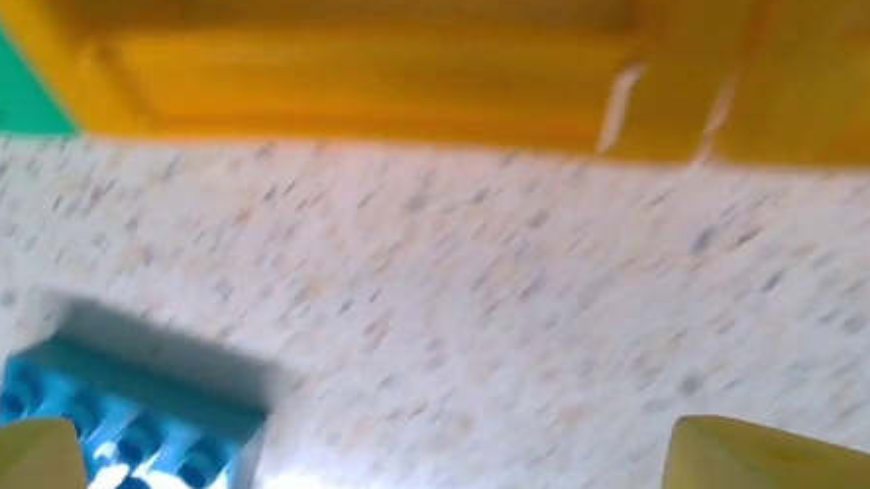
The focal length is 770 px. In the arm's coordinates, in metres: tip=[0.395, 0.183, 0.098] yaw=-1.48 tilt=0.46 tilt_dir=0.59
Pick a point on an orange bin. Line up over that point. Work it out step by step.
Orange bin: pixel (397, 63)
Going straight down, the gripper lands at: (456, 296)
Offset right in the picture ~ -0.006 m
Offset up in the picture ~ 0.050 m
Picture right, in the arm's axes = (cos(yaw), sin(yaw)) = (cos(-1.48), sin(-1.48)) = (0.091, -0.996)
Picture up, in the arm's axes = (-sin(yaw), cos(yaw)) = (0.996, 0.091)
Move = offset right * picture right + offset up * picture up = -0.006 * (0.091, -0.996) + 0.050 * (0.996, 0.091) = (0.049, 0.011) m
New position = tip + move = (0.395, 0.183) + (0.049, 0.011) = (0.444, 0.194) m
Distance to move = sqrt(0.049**2 + 0.011**2) = 0.050 m
Already lined up (within 0.02 m)? 0.050 >= 0.02, so no
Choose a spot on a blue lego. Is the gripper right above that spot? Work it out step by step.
Blue lego: pixel (136, 446)
Going straight down, the gripper lands at: (456, 296)
Offset right in the picture ~ -0.071 m
Offset up in the picture ~ -0.034 m
Picture right, in the arm's axes = (cos(yaw), sin(yaw)) = (cos(-1.48), sin(-1.48)) = (0.091, -0.996)
Picture up, in the arm's axes = (-sin(yaw), cos(yaw)) = (0.996, 0.091)
Move = offset right * picture right + offset up * picture up = -0.071 * (0.091, -0.996) + (-0.034) * (0.996, 0.091) = (-0.040, 0.068) m
New position = tip + move = (0.395, 0.183) + (-0.040, 0.068) = (0.355, 0.251) m
Distance to move = sqrt((-0.040)**2 + 0.068**2) = 0.079 m
Lined up (within 0.02 m)? 0.079 >= 0.02, so no
